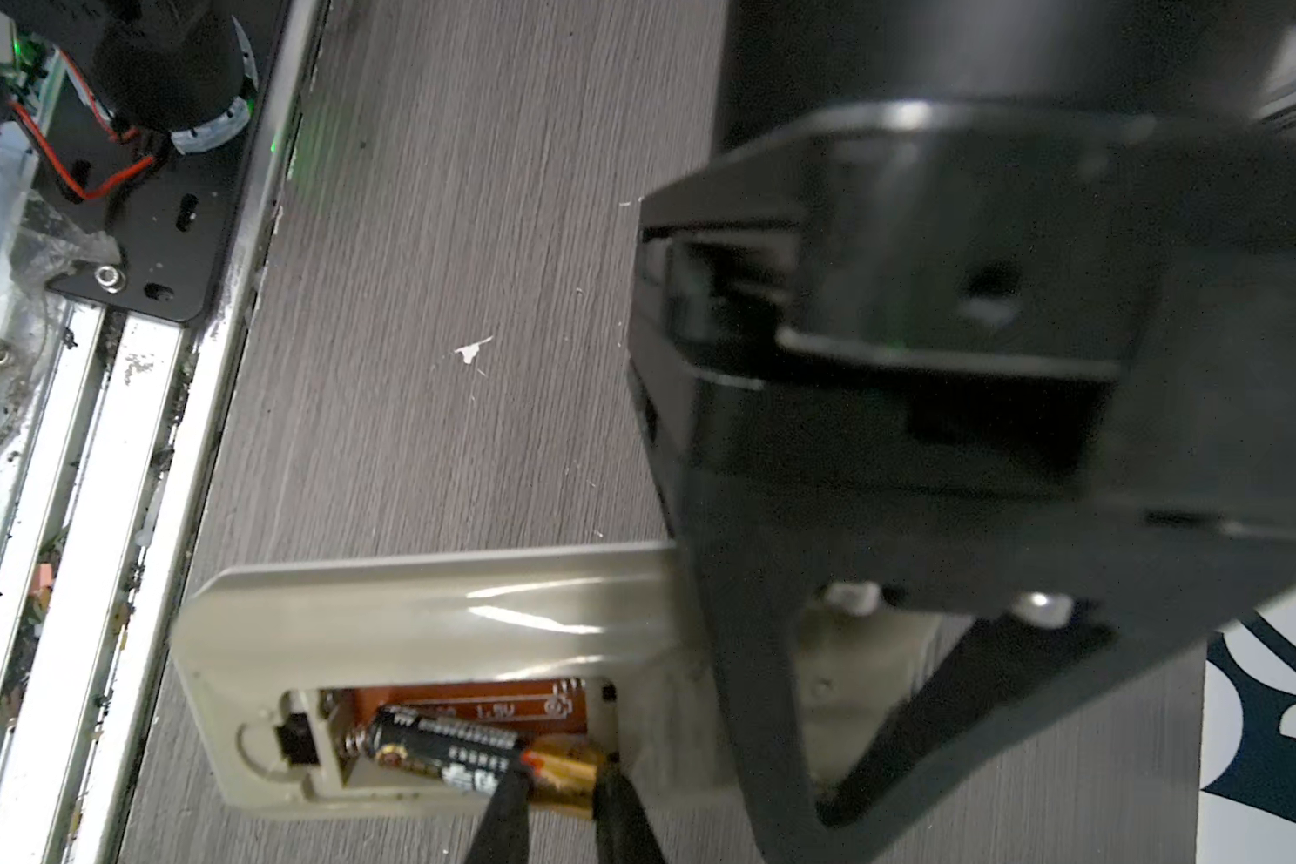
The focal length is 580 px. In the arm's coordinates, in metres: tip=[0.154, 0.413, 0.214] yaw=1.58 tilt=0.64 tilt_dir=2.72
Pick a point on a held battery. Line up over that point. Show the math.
Held battery: pixel (445, 748)
Spot straight below the gripper: (558, 804)
Offset right in the image ≈ -0.017 m
Offset up in the image ≈ 0.007 m
Image right, in the arm's axes = (cos(yaw), sin(yaw)) = (cos(1.58), sin(1.58)) = (-0.009, 1.000)
Image up, in the arm's axes = (-sin(yaw), cos(yaw)) = (-1.000, -0.009)
Move = offset right · image right + offset up · image up = -0.017 · (-0.009, 1.000) + 0.007 · (-1.000, -0.009) = (-0.007, -0.017) m
New position = tip + move = (0.154, 0.413) + (-0.007, -0.017) = (0.147, 0.396) m
Distance to move = √((-0.007)² + (-0.017)²) = 0.018 m
Lined up already (within 0.02 m)? 0.018 < 0.02, so yes
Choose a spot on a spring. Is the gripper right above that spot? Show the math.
Spring: pixel (358, 744)
Spot straight below the gripper: (558, 804)
Offset right in the image ≈ -0.031 m
Offset up in the image ≈ 0.006 m
Image right, in the arm's axes = (cos(yaw), sin(yaw)) = (cos(1.58), sin(1.58)) = (-0.009, 1.000)
Image up, in the arm's axes = (-sin(yaw), cos(yaw)) = (-1.000, -0.009)
Move = offset right · image right + offset up · image up = -0.031 · (-0.009, 1.000) + 0.006 · (-1.000, -0.009) = (-0.006, -0.031) m
New position = tip + move = (0.154, 0.413) + (-0.006, -0.031) = (0.148, 0.382) m
Distance to move = √((-0.006)² + (-0.031)²) = 0.032 m
Lined up (within 0.02 m)? 0.032 ≥ 0.02, so no
